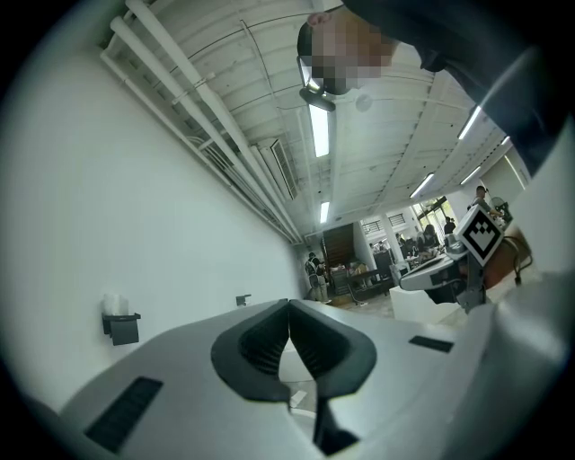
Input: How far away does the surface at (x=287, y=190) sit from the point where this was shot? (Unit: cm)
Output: About 248.0 cm from the camera.
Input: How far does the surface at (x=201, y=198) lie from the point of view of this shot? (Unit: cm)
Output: Around 125.5 cm.
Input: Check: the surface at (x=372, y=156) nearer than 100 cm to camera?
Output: no
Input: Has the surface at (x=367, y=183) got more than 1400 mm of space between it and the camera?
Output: yes
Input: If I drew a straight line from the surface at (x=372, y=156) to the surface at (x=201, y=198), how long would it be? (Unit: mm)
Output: roughly 2951 mm
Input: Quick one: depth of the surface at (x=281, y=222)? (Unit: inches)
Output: Approximately 131.0 in.
